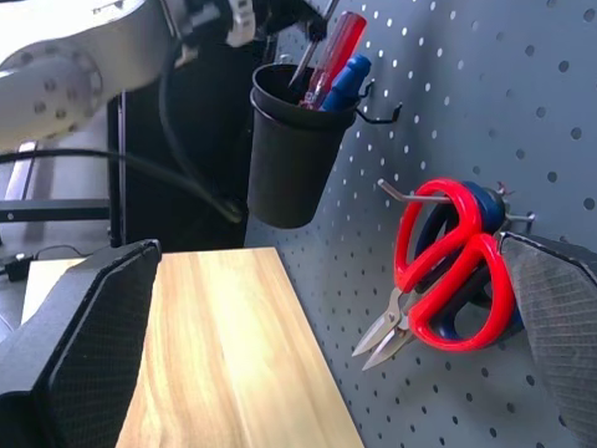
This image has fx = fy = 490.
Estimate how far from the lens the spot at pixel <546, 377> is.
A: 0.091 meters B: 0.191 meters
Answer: A: 0.091 meters
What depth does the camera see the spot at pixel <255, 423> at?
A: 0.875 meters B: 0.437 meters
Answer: B: 0.437 meters
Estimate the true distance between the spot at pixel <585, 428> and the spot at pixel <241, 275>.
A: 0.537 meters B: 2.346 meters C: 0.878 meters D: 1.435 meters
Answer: A: 0.537 meters
